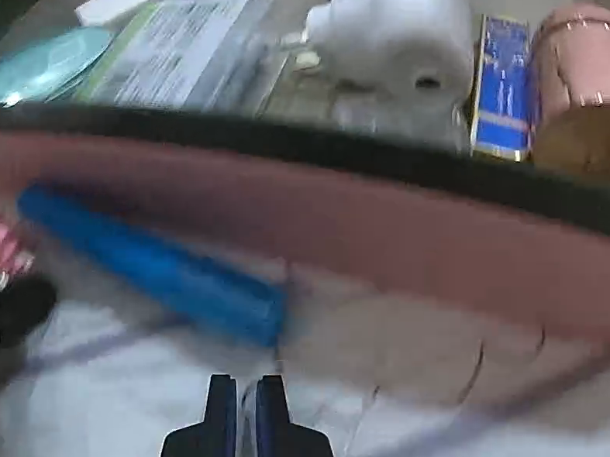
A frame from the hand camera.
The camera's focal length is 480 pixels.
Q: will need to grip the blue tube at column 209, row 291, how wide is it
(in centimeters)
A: 1.5cm
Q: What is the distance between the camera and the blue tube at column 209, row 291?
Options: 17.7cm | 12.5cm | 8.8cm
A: 12.5cm
